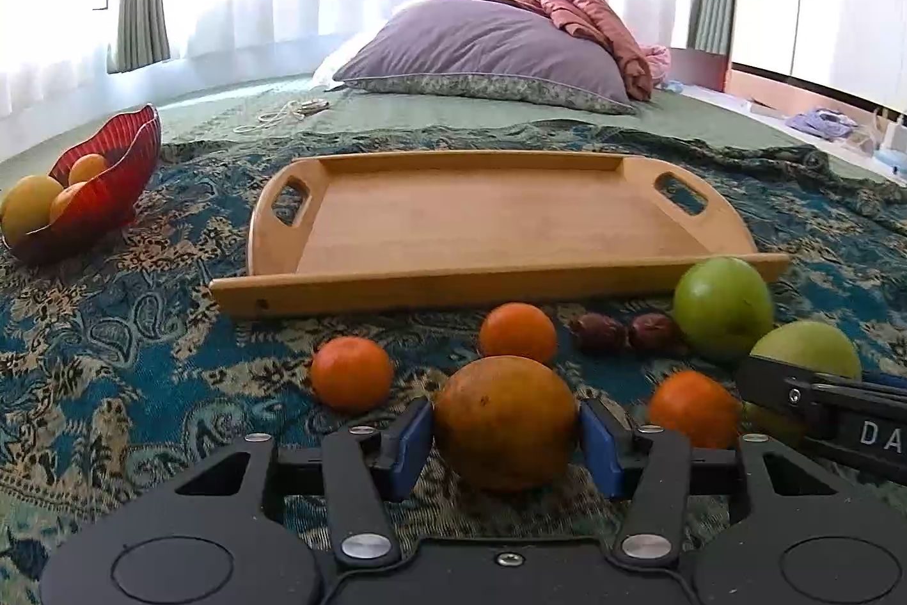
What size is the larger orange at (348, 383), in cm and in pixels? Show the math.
Real size ≈ 3.2 cm
Opposite edges: (343, 411), (358, 337)
Size in pixels = √((358 - 343)² + (411 - 337)²) = 76 px
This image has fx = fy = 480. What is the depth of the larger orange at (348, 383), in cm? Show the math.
Distance from the camera = focal length · real size / size in pixels = 480 · 3.2 / 76 = 20.2 cm
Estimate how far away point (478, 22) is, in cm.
96.3
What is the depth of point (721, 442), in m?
0.17
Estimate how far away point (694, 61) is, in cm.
168.5
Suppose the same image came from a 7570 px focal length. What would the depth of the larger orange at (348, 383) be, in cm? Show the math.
Distance from the camera = focal length · real size / size in pixels = 7570 · 3.2 / 76 = 318.7 cm
